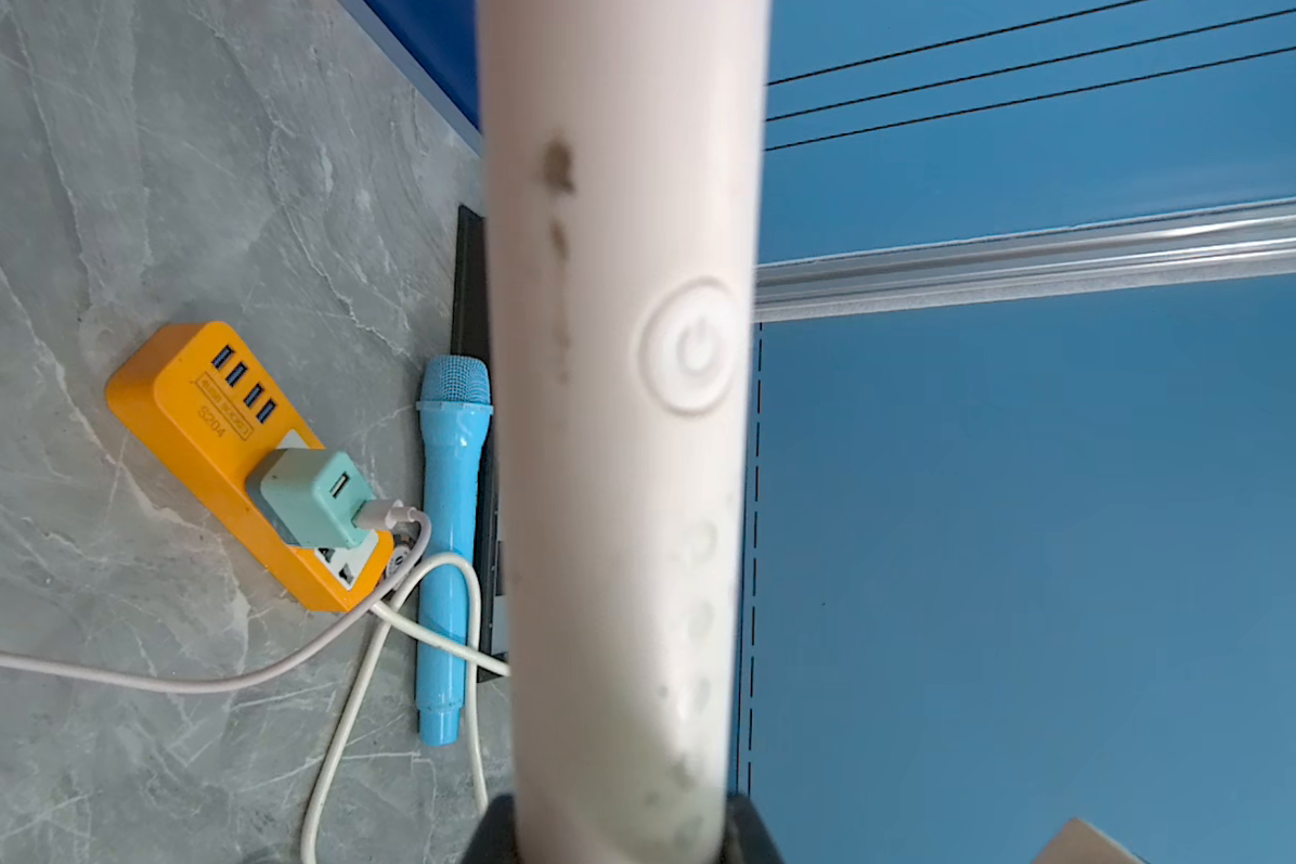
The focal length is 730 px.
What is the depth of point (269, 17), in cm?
39.0
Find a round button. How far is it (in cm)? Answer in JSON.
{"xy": [694, 330], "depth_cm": 5.9}
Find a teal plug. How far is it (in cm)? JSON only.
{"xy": [311, 488], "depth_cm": 31.5}
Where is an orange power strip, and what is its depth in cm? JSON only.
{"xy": [195, 397], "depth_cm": 31.2}
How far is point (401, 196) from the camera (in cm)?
48.5
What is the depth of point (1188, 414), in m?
0.625
